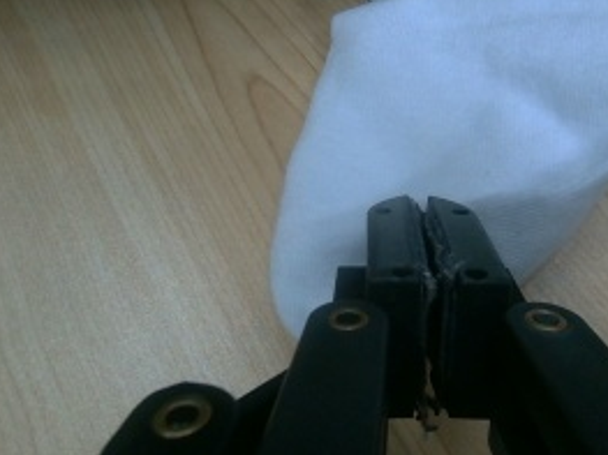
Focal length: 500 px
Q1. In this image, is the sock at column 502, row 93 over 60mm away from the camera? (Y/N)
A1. Y

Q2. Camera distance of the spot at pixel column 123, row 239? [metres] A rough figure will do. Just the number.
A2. 0.13

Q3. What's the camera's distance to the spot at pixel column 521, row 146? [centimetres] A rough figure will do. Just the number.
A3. 11

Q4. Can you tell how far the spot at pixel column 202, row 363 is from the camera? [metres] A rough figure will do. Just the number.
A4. 0.11

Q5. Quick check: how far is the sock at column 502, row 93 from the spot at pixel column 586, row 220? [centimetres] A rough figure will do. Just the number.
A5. 4

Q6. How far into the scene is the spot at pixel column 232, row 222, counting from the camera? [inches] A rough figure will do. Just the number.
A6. 5

